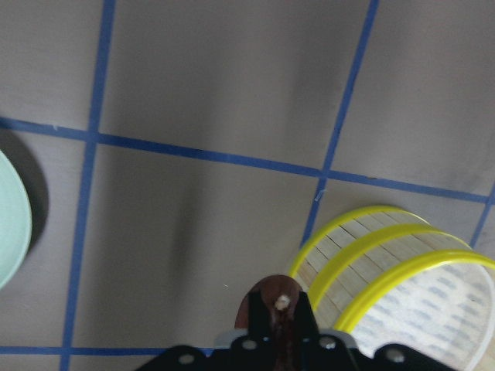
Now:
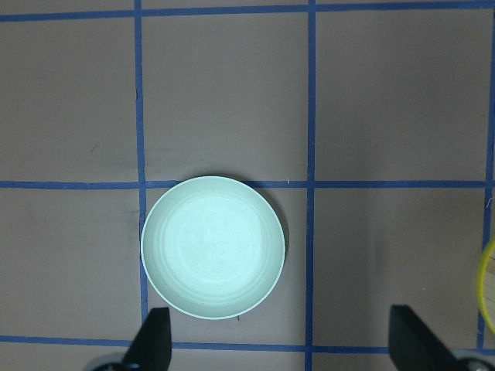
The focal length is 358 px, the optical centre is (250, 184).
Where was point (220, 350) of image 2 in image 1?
out of view
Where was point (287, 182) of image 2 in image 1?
[53, 127]
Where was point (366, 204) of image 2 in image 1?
[170, 176]
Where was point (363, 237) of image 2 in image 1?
[161, 219]
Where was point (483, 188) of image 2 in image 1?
[316, 178]
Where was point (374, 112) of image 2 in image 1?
[202, 48]
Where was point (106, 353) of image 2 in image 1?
out of view
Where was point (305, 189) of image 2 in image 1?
[82, 143]
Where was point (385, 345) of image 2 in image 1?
[171, 344]
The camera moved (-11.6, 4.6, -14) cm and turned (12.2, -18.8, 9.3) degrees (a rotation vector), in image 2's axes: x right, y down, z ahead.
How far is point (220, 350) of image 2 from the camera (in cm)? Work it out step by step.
Match in image 1: out of view, so can't triangulate
Depth ≈ 52.9 cm
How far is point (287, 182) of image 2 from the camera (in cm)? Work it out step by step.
Match in image 1: (53, 127)
Lens distortion: small
With the camera's turn undone = (53, 127) rotated by (-12.2, 18.8, -9.3) degrees = (187, 226)
Parallax in x = 187 - 287 = -100 px
Pixels from centre = 187 - 250 = -63 px
Depth = (focal length * move right - pixels from centre * move ahead) / parallax = (358 * (-11.6) - (-63) * (-14)) / (-100) = (-4152.8 - 882) / (-100) = -5034.8 / (-100) = 50.3 cm
